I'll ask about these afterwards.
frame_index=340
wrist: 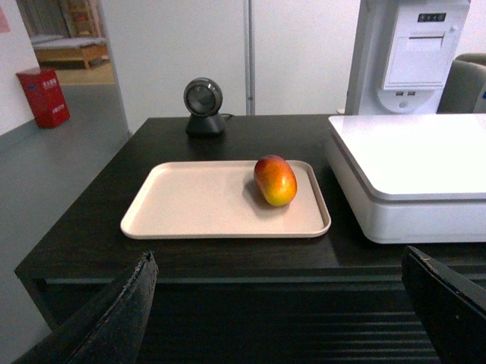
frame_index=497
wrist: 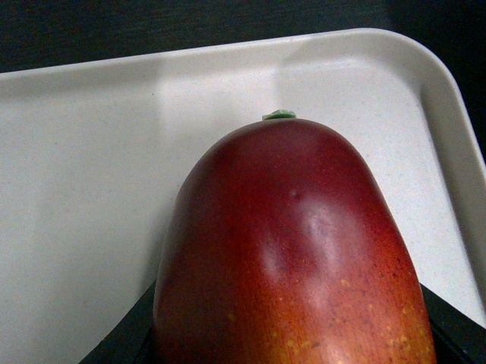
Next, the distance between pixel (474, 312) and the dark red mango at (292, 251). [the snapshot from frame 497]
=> ~84 mm.
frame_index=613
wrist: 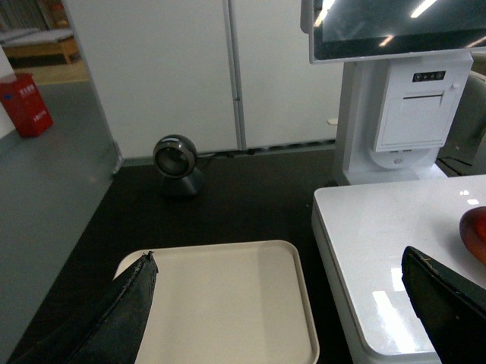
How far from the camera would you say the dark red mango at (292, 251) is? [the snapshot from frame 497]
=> ~60 mm.
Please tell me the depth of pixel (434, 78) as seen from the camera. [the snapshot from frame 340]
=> ~596 mm.
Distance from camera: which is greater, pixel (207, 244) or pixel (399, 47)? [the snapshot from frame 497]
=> Pixel (399, 47).
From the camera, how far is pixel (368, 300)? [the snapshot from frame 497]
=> ~56 mm.
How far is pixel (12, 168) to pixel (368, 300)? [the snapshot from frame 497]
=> ~138 mm.
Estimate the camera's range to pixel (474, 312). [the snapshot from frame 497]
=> ~102 mm.
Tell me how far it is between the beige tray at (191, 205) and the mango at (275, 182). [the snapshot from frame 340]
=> ~142 mm.
